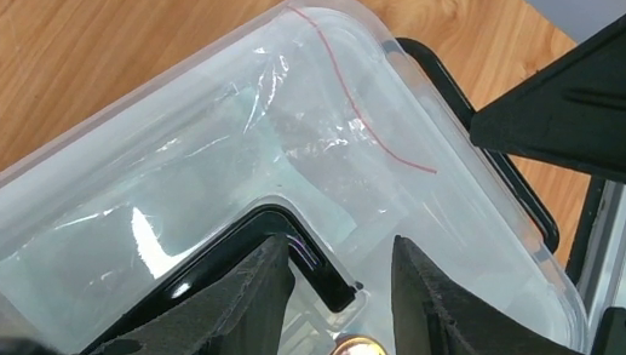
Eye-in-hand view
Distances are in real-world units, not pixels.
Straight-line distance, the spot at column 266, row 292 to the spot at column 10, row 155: 190 mm.
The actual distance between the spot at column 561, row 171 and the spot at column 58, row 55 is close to 334 mm.
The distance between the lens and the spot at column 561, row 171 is 378 mm.
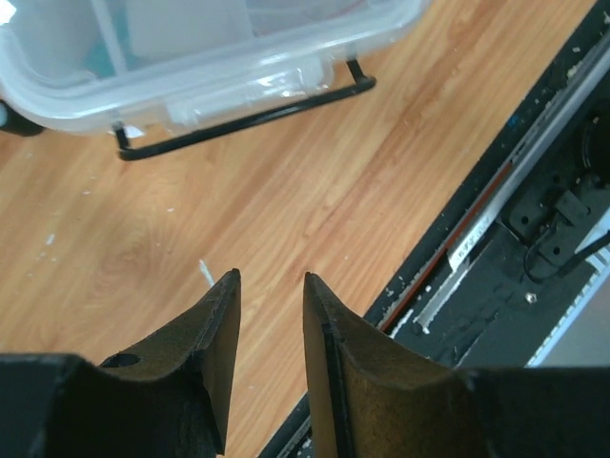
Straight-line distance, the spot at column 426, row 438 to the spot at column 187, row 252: 253 mm.
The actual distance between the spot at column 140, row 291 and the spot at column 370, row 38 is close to 211 mm.
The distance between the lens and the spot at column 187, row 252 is 277 mm.
